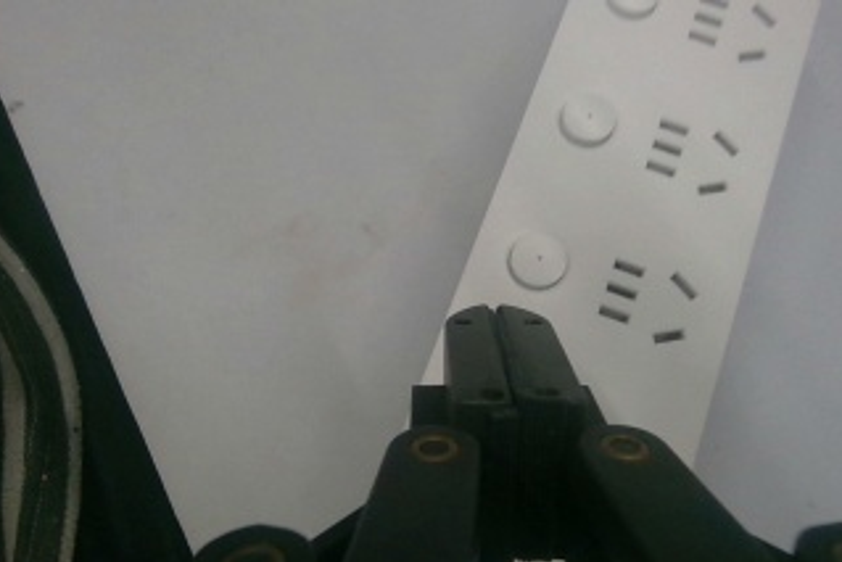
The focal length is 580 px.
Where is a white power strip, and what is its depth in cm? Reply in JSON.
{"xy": [618, 233], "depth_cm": 14.7}
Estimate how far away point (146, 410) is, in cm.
16.7
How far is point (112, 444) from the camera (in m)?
0.228
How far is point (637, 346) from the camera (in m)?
0.140
